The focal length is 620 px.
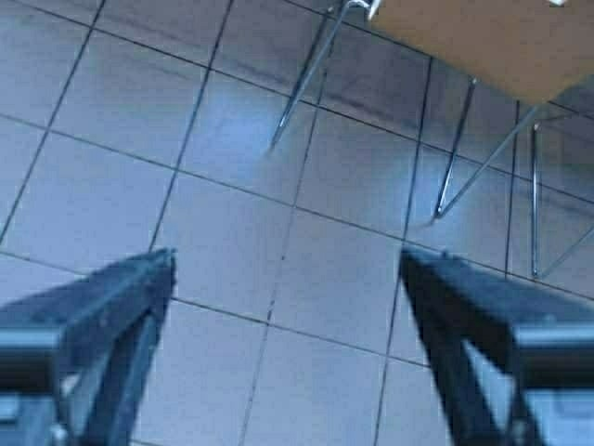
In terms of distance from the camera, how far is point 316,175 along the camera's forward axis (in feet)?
4.623

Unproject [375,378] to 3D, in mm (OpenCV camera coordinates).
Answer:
(171, 301, 1341)

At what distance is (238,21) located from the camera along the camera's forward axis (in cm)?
146.9

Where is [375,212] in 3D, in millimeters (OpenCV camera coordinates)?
(181, -68, 1424)

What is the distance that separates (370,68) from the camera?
60.17 inches

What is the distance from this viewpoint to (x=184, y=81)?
1.391 metres

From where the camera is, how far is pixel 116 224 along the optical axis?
1.275 m

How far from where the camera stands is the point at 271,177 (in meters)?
1.382

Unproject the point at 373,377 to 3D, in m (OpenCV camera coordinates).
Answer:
(0.167, 0.299, 1.341)

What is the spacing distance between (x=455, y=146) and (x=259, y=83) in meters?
0.509

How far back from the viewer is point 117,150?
131.1cm

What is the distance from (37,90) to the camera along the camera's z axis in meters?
1.303

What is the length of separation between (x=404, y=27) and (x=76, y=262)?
2.546ft

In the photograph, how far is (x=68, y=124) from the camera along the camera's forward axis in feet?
4.264

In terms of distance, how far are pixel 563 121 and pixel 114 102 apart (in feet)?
3.786

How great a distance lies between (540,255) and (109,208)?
102.0cm

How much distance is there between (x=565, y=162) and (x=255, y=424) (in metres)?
1.040

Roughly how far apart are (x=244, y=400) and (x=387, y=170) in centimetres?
62.7
